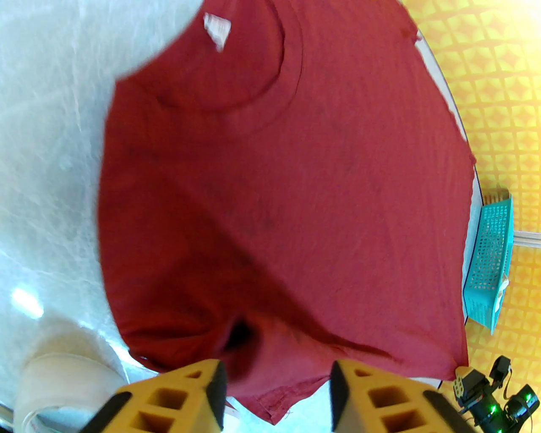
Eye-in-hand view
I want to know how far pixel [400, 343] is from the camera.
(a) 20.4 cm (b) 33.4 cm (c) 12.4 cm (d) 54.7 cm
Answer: b
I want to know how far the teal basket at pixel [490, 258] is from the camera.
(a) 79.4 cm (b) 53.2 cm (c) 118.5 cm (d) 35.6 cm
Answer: b
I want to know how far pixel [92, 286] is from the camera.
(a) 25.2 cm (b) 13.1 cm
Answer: b
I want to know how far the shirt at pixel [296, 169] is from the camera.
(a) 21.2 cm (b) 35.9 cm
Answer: a
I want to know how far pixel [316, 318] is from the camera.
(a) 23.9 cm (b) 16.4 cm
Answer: a
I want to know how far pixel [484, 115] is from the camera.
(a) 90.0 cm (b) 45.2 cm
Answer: b
